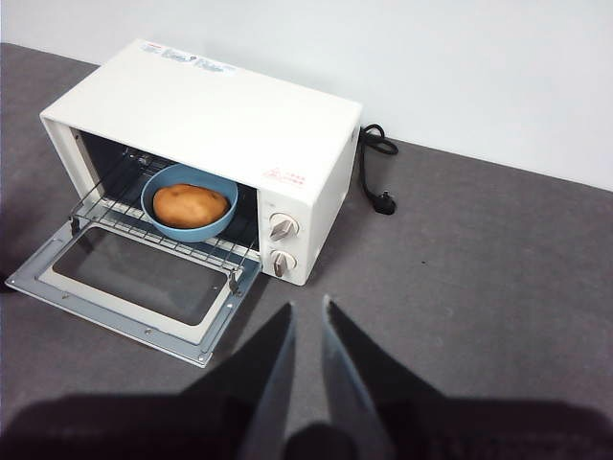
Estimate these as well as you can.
Operator: How far into the scene is the dark speckled table located at [480, 268], counting from the camera?
Robot: 689 mm
Operator: distance from camera to the spot at [501, 208]?
Robot: 780 mm
Operator: Give the depth of the potato located at [191, 204] relative to the camera.
Robot: 538 mm
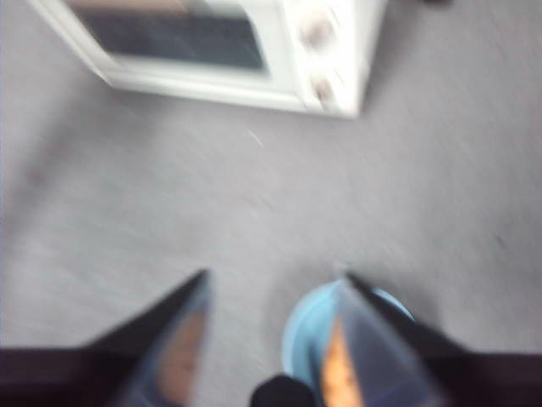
Operator: How far into the scene is the blue bowl located at [307, 324], counting from the camera?
Robot: 363 mm
Operator: distance from camera to the spot at [392, 44]?
Robot: 516 mm
Operator: Give the depth of the spot at [490, 336] relative to the camera.
Robot: 358 mm
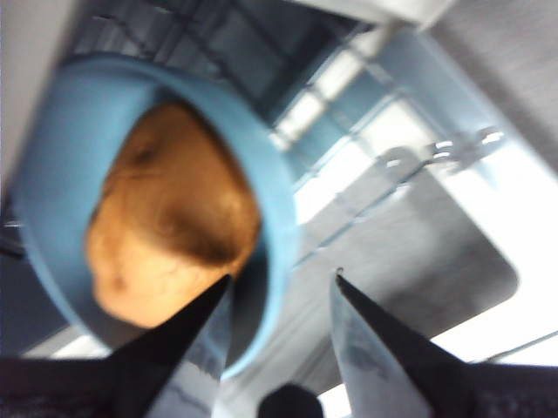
Operator: How far into the scene is the potato located at [171, 222], counting from the camera?
Robot: 136 mm
Operator: distance from camera to the spot at [209, 252]?
Robot: 137 mm
Operator: Give the depth of the blue bowl located at [261, 165] relative to the camera.
Robot: 124 mm
